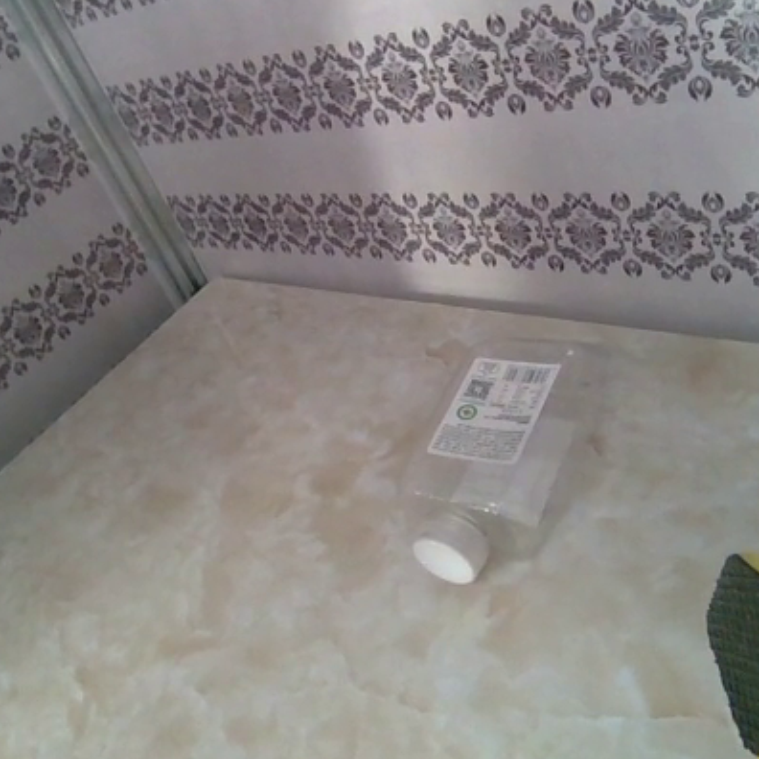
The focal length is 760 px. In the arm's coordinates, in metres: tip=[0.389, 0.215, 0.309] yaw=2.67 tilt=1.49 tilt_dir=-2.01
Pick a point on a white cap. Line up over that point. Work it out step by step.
White cap: pixel (451, 549)
Going straight down, the gripper lands: below the image
Offset right in the image ≈ -0.031 m
Offset up in the image ≈ 0.221 m
Image right, in the arm's axes = (cos(yaw), sin(yaw)) = (cos(2.67), sin(2.67)) = (-0.891, 0.454)
Image up, in the arm's axes = (-sin(yaw), cos(yaw)) = (-0.454, -0.891)
Move = offset right · image right + offset up · image up = -0.031 · (-0.891, 0.454) + 0.221 · (-0.454, -0.891) = (-0.073, -0.211) m
Goal = tip + move = (0.389, 0.215) + (-0.073, -0.211) = (0.316, 0.004) m
Length of the move = √((-0.073)² + (-0.211)²) = 0.223 m
Already lined up (within 0.02 m)? 0.223 ≥ 0.02, so no
